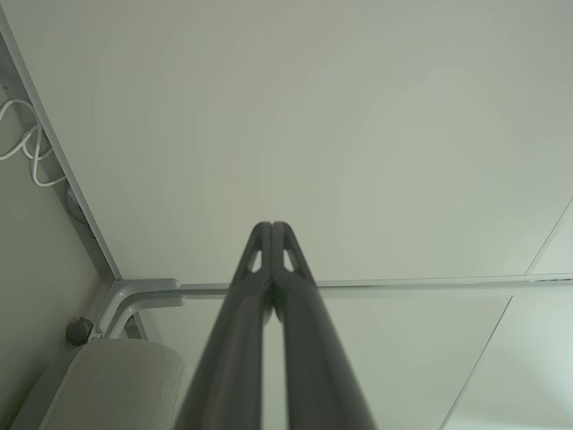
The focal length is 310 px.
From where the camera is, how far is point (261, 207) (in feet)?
2.467

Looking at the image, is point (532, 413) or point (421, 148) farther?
point (532, 413)

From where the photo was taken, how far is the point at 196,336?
1072 mm

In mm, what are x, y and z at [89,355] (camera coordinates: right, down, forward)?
(-406, 290, 624)

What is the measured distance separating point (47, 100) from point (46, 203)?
24.8 cm

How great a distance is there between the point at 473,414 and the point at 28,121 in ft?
6.323

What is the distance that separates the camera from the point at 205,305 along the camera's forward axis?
975mm

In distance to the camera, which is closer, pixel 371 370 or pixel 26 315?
pixel 26 315

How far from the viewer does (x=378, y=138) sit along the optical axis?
65.4cm

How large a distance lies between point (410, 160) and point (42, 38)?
75.5 centimetres

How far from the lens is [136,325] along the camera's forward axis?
103.8 centimetres

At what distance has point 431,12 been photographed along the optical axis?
1.710 feet

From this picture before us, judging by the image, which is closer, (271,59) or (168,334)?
(271,59)

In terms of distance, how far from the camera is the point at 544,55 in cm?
55.9

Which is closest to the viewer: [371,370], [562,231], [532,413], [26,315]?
[26,315]

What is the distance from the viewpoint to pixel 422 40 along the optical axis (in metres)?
0.546

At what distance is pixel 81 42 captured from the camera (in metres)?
0.528

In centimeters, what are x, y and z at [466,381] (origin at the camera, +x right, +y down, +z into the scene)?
(69.9, 64.5, 119.4)

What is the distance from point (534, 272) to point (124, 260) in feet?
3.815

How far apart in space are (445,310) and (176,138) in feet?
2.933

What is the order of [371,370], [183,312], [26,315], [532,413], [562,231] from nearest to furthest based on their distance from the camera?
[26,315]
[562,231]
[183,312]
[371,370]
[532,413]

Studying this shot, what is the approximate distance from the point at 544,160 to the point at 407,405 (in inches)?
44.37

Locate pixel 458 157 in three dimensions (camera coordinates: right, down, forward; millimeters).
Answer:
(379, -128, 679)
